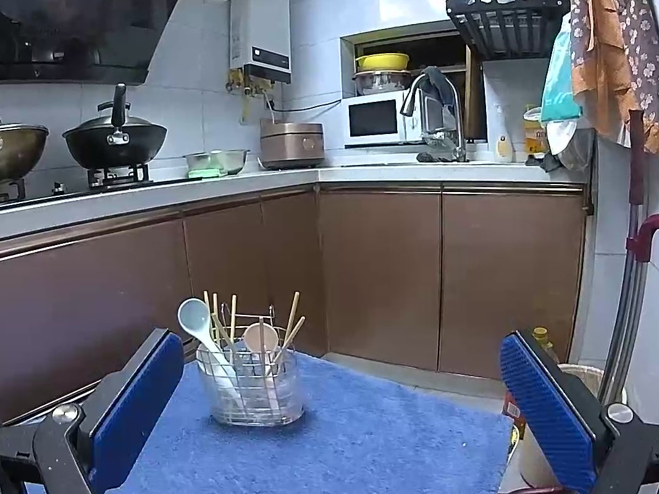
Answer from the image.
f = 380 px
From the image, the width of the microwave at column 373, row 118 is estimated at 25 centimeters.
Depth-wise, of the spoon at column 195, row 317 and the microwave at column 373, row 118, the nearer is the spoon.
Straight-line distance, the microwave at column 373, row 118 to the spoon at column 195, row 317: 144 centimeters.
